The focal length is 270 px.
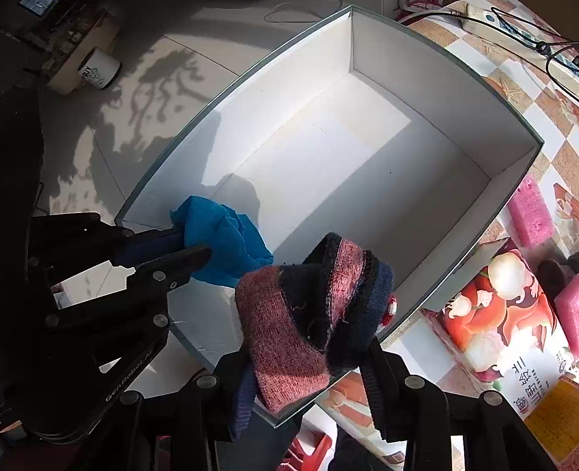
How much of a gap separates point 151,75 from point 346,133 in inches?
58.66

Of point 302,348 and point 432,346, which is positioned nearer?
point 302,348

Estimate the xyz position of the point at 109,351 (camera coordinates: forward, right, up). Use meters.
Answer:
(0.088, -0.079, -0.047)

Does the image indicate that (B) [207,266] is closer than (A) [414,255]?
Yes

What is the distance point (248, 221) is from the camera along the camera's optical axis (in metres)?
0.219

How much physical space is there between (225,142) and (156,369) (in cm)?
106.7

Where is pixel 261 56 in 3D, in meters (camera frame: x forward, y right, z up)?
(0.976, -0.135, 0.783)

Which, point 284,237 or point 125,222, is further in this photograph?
point 284,237

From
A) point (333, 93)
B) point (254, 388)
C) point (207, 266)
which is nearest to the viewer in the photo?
point (254, 388)

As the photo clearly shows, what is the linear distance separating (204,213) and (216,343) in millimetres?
96

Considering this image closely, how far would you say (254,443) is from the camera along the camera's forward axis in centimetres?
29.3

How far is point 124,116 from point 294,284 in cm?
159.7

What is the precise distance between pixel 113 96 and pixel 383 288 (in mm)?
1904

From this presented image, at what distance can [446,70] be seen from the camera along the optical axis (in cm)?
16.3

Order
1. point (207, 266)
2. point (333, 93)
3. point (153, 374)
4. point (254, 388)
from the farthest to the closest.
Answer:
point (153, 374)
point (333, 93)
point (207, 266)
point (254, 388)

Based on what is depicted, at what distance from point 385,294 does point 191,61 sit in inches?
57.71

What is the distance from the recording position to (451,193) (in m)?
0.223

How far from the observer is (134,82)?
1.216m

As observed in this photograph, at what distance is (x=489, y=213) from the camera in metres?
0.139

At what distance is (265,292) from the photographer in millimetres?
94

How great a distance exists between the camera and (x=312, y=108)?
0.880 feet

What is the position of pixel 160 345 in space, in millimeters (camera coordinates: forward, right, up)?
(102, -59, -47)

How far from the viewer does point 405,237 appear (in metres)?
0.229
